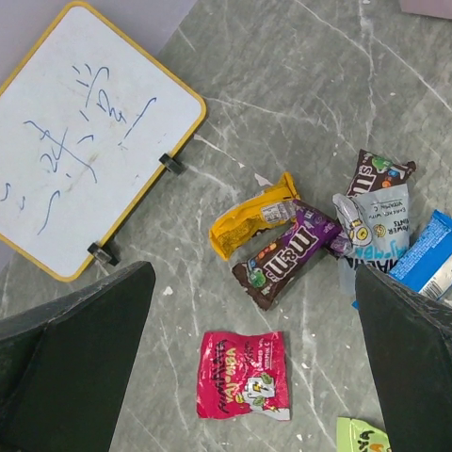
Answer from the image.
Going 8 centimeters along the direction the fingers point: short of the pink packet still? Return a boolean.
False
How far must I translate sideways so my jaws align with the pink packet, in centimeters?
It's 2.8 centimeters to the left.
